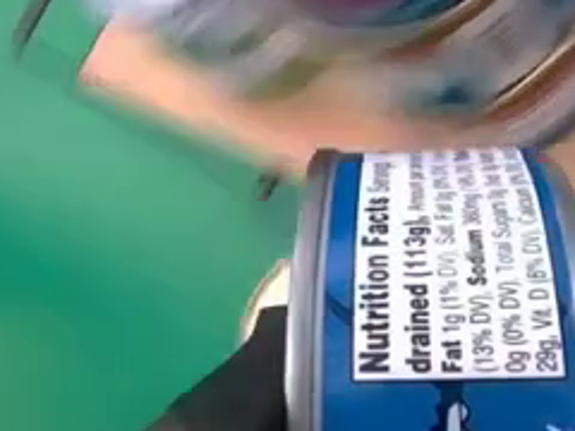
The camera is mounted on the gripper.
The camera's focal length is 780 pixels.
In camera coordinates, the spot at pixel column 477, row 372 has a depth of 7.7 centimetres.
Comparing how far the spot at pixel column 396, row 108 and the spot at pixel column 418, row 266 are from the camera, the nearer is the spot at pixel column 418, row 266.
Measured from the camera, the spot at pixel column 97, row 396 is 49.3 centimetres away.
